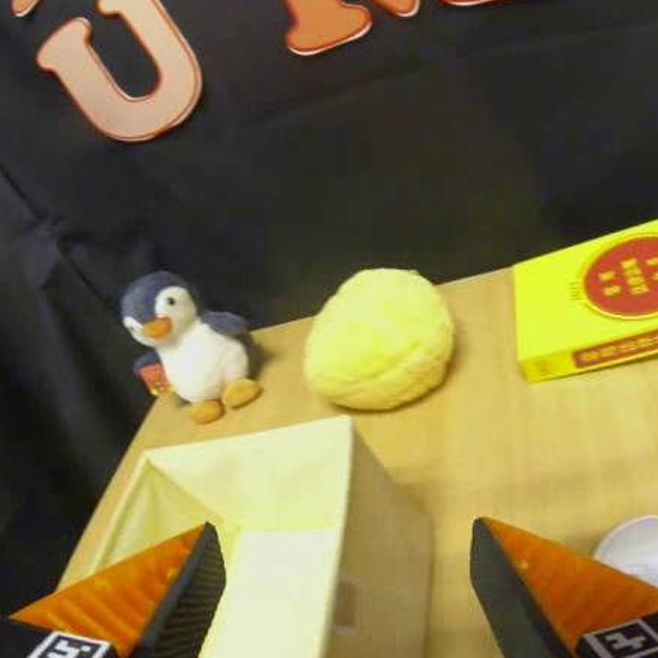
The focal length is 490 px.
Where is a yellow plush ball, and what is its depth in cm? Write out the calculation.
Pixel: (380, 342)
Endpoints: (309, 338), (453, 338)
Size in pixels = 453 - 309 = 144 px
True size ≈ 14.5 cm
Depth = focal length · true size / size in pixels = 490 · 14.5 / 144 = 49.3 cm
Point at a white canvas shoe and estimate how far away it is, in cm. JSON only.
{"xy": [648, 548], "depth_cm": 25.8}
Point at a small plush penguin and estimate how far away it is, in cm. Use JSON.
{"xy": [193, 335], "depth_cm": 61.7}
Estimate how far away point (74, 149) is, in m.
0.763
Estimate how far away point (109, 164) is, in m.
0.774
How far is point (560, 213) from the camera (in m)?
0.632
